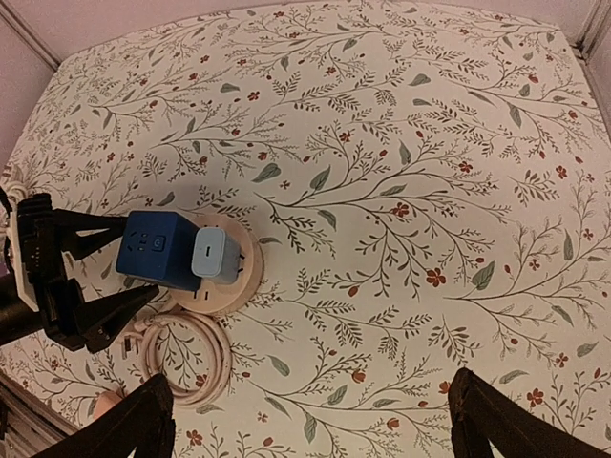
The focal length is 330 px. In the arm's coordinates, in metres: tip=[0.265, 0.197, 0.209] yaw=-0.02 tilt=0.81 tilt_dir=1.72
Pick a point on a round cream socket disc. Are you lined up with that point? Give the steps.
Round cream socket disc: at (215, 298)
Spot straight below the gripper: (349, 362)
Error right in the picture ~ -0.122 m
Error up in the picture ~ 0.062 m
Picture right, in the arm's axes = (cos(yaw), sin(yaw)) = (cos(-0.02), sin(-0.02)) = (1.000, -0.020)
Picture up, in the arm's axes = (-sin(yaw), cos(yaw)) = (0.020, 1.000)
Move = error right * picture right + error up * picture up = -0.122 * (1.000, -0.020) + 0.062 * (0.020, 1.000) = (-0.121, 0.064) m
New position = tip + move = (0.265, 0.197) + (-0.121, 0.064) = (0.144, 0.261) m
Distance to move = sqrt((-0.121)**2 + 0.064**2) = 0.137 m
Lined up (within 0.02 m)? 0.137 >= 0.02, so no
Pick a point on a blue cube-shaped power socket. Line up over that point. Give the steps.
Blue cube-shaped power socket: at (156, 252)
Spot straight below the gripper: (349, 362)
Error right in the picture ~ -0.149 m
Error up in the picture ~ 0.090 m
Picture right, in the arm's axes = (cos(yaw), sin(yaw)) = (cos(-0.02), sin(-0.02)) = (1.000, -0.020)
Picture up, in the arm's axes = (-sin(yaw), cos(yaw)) = (0.020, 1.000)
Move = error right * picture right + error up * picture up = -0.149 * (1.000, -0.020) + 0.090 * (0.020, 1.000) = (-0.147, 0.093) m
New position = tip + move = (0.265, 0.197) + (-0.147, 0.093) = (0.118, 0.290) m
Distance to move = sqrt((-0.147)**2 + 0.093**2) = 0.174 m
Lined up before moving (within 0.02 m)? 0.174 >= 0.02, so no
